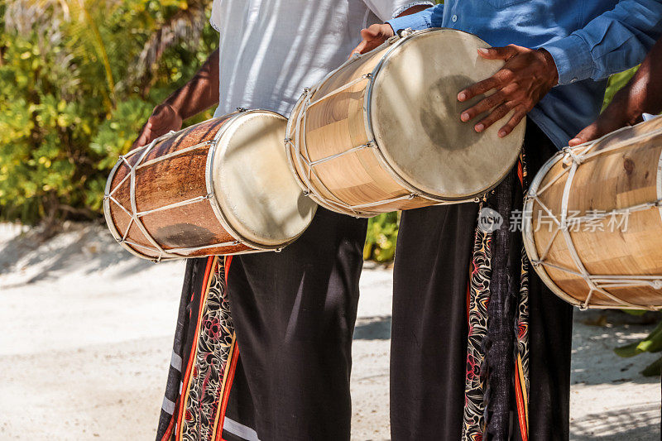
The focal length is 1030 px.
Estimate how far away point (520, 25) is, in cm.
188.8
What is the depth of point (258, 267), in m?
2.334
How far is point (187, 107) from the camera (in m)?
2.602
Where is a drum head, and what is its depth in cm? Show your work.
Position in the image: (436, 117)
Endpoints: (410, 37), (467, 196)
Apparent size = √((467 - 410)² + (196 - 37)²) = 169 px
Real size ≈ 29.4 cm
Depth = focal length · real size / apparent size = 1030 · 29.4 / 169 = 179.2 cm
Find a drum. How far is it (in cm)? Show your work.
Position in the image: (400, 128)
Endpoints: (290, 161), (524, 123)
Apparent size = √((524 - 290)² + (161 - 123)²) = 237 px
Real size ≈ 41.2 cm
Depth = focal length · real size / apparent size = 1030 · 41.2 / 237 = 179.1 cm
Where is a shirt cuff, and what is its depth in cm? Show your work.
Position in the image: (571, 59)
Endpoints: (558, 40), (584, 79)
Apparent size = √((584 - 558)² + (79 - 40)²) = 47 px
Real size ≈ 8.0 cm
Depth = focal length · real size / apparent size = 1030 · 8.0 / 47 = 175.3 cm
